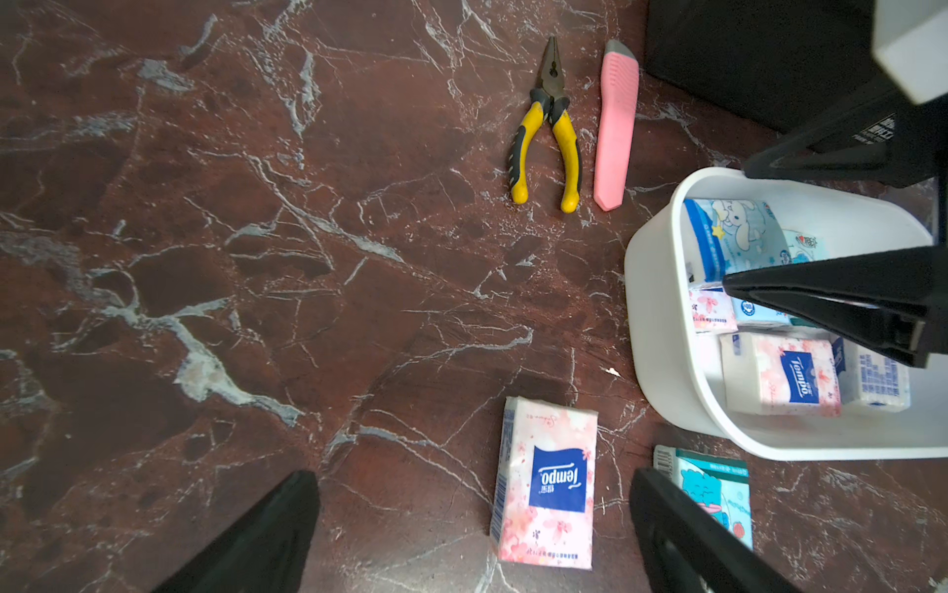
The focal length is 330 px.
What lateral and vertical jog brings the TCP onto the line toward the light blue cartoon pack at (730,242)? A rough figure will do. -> right by 0.16 m, up by 0.02 m
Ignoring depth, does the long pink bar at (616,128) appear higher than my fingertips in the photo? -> yes
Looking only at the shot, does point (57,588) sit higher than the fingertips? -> no
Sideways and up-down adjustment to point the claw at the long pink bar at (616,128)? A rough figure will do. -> right by 0.12 m, up by 0.08 m
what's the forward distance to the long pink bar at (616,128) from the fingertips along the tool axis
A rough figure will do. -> 0.24 m
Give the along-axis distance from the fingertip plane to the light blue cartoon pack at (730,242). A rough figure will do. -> 0.14 m
